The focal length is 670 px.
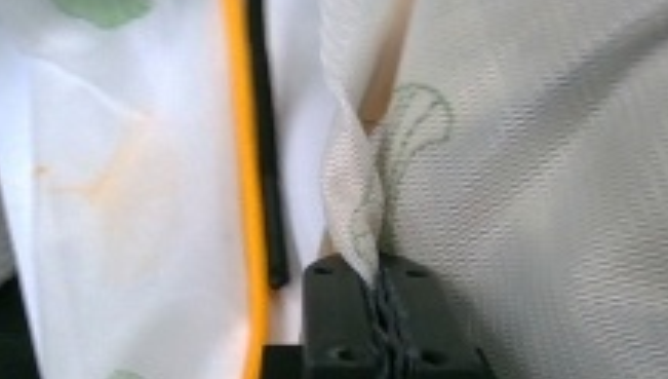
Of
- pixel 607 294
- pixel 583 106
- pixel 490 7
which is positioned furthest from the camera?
pixel 490 7

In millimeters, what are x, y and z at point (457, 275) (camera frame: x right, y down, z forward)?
(25, 18, 138)

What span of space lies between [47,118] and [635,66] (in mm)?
169

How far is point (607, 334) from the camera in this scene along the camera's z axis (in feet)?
0.379

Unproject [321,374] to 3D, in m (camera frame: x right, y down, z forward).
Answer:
(-0.001, 0.022, 0.077)

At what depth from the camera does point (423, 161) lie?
152 millimetres

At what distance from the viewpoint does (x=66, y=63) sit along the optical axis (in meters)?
0.219

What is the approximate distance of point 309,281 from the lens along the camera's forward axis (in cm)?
11.1

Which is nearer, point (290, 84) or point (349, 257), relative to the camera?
point (349, 257)

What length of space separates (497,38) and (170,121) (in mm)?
95

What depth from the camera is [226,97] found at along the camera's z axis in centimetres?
19.4

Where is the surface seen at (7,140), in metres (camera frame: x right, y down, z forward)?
(-0.108, -0.016, 0.218)

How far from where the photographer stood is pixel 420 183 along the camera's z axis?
15.0 centimetres

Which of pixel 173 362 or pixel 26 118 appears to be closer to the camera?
pixel 173 362

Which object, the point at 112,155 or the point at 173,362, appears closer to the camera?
the point at 173,362

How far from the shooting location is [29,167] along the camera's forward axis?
0.211 m

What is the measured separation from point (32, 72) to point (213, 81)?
7.1 cm

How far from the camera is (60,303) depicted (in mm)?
188

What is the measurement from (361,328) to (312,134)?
0.100 metres

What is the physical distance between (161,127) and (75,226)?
0.128 ft

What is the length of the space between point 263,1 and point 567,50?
3.61 inches

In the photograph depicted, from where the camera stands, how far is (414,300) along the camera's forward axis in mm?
95

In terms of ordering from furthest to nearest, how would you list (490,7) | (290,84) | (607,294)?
(290,84)
(490,7)
(607,294)
